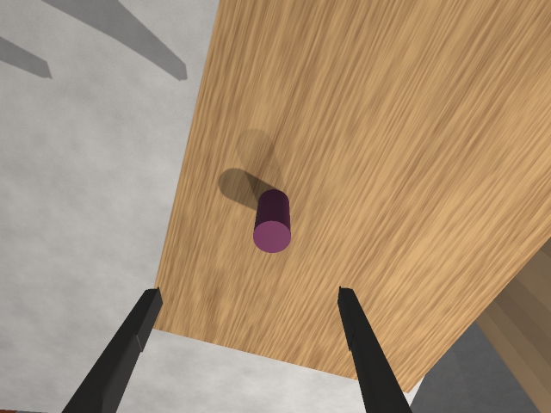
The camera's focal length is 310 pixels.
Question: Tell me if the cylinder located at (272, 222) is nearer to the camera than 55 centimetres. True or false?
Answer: true

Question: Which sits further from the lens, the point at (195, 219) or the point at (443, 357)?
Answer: the point at (443, 357)

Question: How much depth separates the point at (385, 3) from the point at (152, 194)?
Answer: approximately 7.3 centimetres

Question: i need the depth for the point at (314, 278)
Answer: approximately 33.8 centimetres

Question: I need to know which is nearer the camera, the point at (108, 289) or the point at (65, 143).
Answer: the point at (65, 143)

